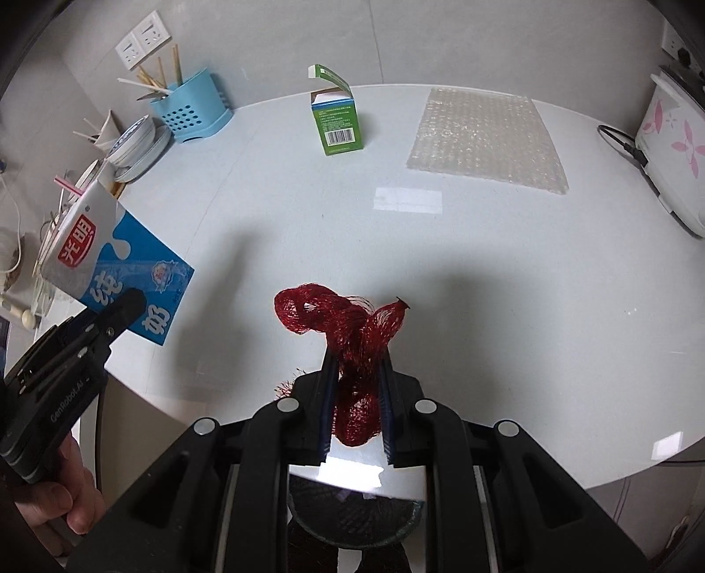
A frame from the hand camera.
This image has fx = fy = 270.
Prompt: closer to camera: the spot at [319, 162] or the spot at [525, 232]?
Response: spot at [525, 232]

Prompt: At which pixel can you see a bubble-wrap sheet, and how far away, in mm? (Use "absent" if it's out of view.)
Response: [485, 137], 281 mm

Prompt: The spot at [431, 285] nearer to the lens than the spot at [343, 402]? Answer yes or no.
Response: No.

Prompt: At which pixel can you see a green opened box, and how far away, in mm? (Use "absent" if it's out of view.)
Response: [337, 117], 258 mm

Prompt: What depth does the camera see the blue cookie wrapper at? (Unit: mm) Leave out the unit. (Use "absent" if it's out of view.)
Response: absent

